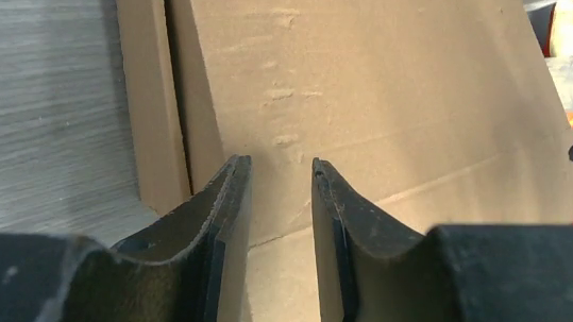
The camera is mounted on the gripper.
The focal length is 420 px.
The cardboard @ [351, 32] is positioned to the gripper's right.
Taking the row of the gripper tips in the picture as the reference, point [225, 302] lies below it.
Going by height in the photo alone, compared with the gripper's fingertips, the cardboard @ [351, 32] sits higher.
